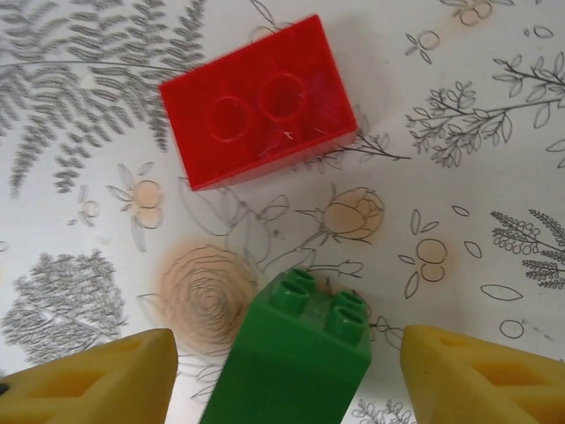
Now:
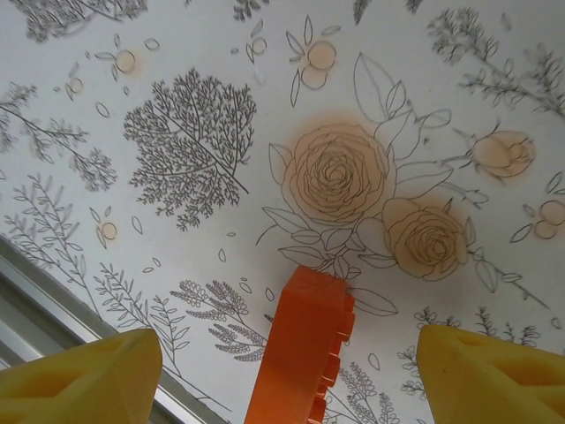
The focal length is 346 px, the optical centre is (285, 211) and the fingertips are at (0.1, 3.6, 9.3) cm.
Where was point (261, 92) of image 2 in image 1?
[111, 250]
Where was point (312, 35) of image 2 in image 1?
[133, 179]
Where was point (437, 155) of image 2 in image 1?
[293, 242]
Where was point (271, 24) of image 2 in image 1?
[94, 184]
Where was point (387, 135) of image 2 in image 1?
[238, 243]
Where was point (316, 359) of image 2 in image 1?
out of view
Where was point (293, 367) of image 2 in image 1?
out of view
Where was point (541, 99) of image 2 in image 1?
[360, 149]
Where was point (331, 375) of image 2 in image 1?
out of view
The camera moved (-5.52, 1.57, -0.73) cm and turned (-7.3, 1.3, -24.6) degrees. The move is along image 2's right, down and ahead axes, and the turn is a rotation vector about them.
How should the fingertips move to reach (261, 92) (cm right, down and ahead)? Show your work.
Same point in image 1: (111, 250)
Lens distortion: small
Without the rotation = (111, 250) rotated by (7.3, -1.3, 24.6) degrees = (109, 128)
Shift in x = 109 − 261 = -152 px
Pixels from centre = 109 − 285 = -176 px
Depth = (focal length × move right − pixels from centre × move ahead) / shift = (346 × (-5.52) − (-176) × (-0.73)) / (-152) = (-1909.92 − 128.48) / (-152) = -2038.4 / (-152) = 13.4 cm
Right of the camera = (x − centre x) × depth / focal length = (261 − 285) × 13.4 / 346 = -0.9 cm
Down from the camera = (y − centre y) × depth / focal length = (92 − 211) × 13.4 / 346 = -4.6 cm
From the fingertips = (right, down, depth) − fingertips = (-0.9, -4.6, 13.4) − (0.1, 3.6, 9.3) = (-1.0, -8.2, 4.1) cm
Would closing now pinch that exact spot? no
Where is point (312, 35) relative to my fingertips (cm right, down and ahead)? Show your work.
Same point in image 1: (133, 179)
Lens distortion: small
Without the rotation = (133, 179) rotated by (7.3, -1.3, 24.6) degrees = (157, 69)
Shift in x = 157 − 312 = -155 px
Pixels from centre = 157 − 285 = -128 px
Depth = (focal length × move right − pixels from centre × move ahead) / shift = (346 × (-5.52) − (-128) × (-0.73)) / (-155) = (-1909.92 − 93.44) / (-155) = -2003.36 / (-155) = 12.9 cm
Right of the camera = (x − centre x) × depth / focal length = (312 − 285) × 12.9 / 346 = 1.0 cm
Down from the camera = (y − centre y) × depth / focal length = (35 − 211) × 12.9 / 346 = -6.6 cm
From the fingertips = (right, down, depth) − fingertips = (1.0, -6.6, 12.9) − (0.1, 3.6, 9.3) = (0.9, -10.2, 3.6) cm
Would closing now pinch that exact spot? no
